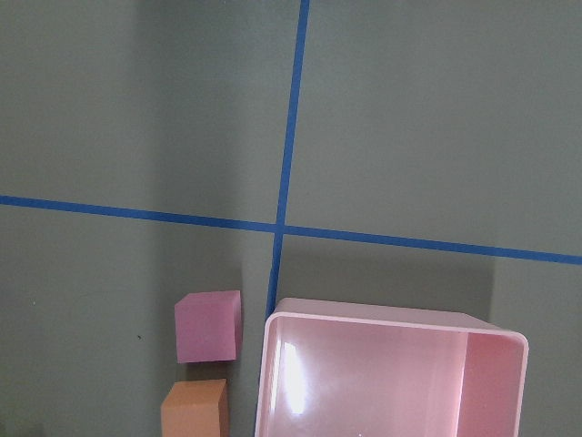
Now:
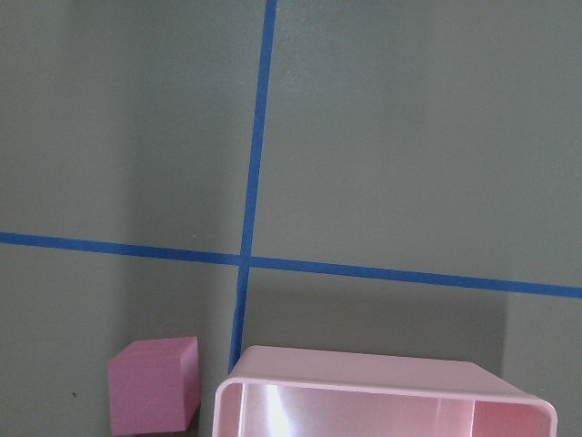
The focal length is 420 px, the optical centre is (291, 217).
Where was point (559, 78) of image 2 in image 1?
[540, 80]
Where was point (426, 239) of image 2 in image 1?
[429, 213]
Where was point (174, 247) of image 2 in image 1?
[221, 217]
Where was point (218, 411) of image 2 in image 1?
[268, 338]
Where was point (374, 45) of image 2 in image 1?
[387, 51]
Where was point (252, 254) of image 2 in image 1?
[285, 223]
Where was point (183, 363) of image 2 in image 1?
[232, 309]
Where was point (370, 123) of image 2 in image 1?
[384, 116]
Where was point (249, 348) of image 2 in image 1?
[284, 299]
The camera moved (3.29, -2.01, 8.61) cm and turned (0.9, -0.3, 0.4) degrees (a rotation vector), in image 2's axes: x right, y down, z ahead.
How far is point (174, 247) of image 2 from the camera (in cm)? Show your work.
Match in image 1: (221, 217)
Lens distortion: small
Corrected for the turn = (221, 217) rotated by (-0.9, 0.3, -0.4) degrees = (223, 224)
Parallax in x = 223 - 174 = 49 px
Pixels from centre = 223 - 291 = -68 px
Depth = (focal length * move right - pixels from centre * move ahead) / parallax = (420 * 3.29 - (-68) * 8.61) / 49 = (1381.8 - (-585.48)) / 49 = 1967.28 / 49 = 40.1 cm
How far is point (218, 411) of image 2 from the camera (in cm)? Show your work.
Match in image 1: (268, 338)
Lens distortion: small
Corrected for the turn = (268, 338) rotated by (-0.9, 0.3, -0.4) degrees = (271, 345)
Parallax in y = 345 - 411 = -66 px
Pixels from centre = 345 - 217 = 128 px
Depth = (focal length * move down - pixels from centre * move ahead) / parallax = (420 * (-2.01) - 128 * 8.61) / (-66) = (-844.2 - 1102.08) / (-66) = -1946.28 / (-66) = 29.5 cm
